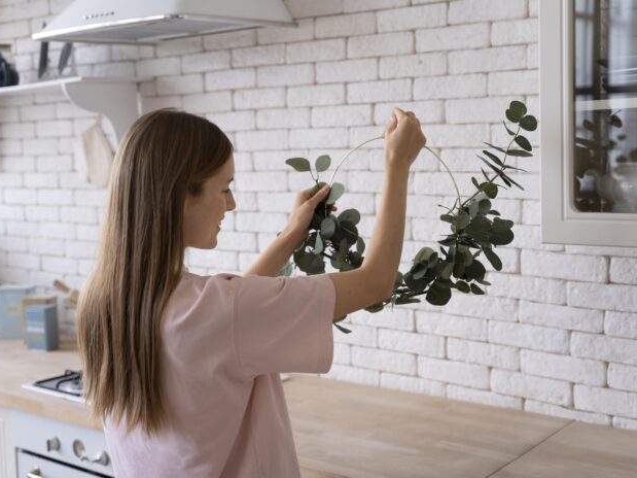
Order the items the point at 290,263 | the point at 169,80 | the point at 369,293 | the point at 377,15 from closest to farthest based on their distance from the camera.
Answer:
the point at 369,293 → the point at 290,263 → the point at 377,15 → the point at 169,80

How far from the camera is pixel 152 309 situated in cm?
154

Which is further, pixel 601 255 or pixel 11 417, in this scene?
pixel 11 417

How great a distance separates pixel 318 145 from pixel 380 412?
79 cm

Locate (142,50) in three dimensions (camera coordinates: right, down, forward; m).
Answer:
(-0.59, -0.63, 3.08)

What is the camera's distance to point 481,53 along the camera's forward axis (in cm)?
228

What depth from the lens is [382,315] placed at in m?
2.58

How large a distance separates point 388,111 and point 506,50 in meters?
0.38

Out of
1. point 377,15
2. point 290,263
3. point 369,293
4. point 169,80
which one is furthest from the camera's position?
point 169,80

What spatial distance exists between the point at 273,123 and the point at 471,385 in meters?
0.97

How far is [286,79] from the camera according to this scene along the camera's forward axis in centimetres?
270

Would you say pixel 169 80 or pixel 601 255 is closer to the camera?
pixel 601 255

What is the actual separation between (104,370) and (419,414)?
3.18 feet

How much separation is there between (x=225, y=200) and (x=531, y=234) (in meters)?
0.92

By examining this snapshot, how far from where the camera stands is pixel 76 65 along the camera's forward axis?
3.32 meters

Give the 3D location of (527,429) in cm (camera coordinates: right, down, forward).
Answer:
(49, 45, 218)

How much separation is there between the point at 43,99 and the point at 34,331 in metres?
0.88

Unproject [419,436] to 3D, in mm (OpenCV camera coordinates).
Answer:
(234, 457, 2140)

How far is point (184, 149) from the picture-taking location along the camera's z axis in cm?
156

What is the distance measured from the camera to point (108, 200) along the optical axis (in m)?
1.61

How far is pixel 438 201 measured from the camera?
241 cm

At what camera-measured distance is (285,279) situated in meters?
1.54

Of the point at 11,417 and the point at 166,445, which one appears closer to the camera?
the point at 166,445
